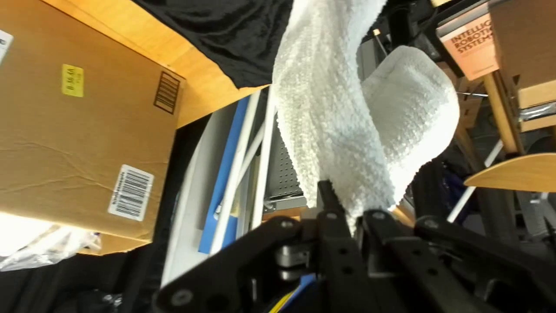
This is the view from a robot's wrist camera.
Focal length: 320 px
The depth at point (54, 128) is 42.8 cm.
Of point (317, 165) and point (157, 191), the lower depth value goes to point (317, 165).
Point (229, 167) is at a depth of 142.6 cm.
Point (173, 221) and point (349, 300) differ in depth, and the closer of them is point (349, 300).
In camera coordinates, point (107, 216) has a depth of 44.1 cm.
Point (317, 165) and point (173, 221) are 100.5 cm apart.
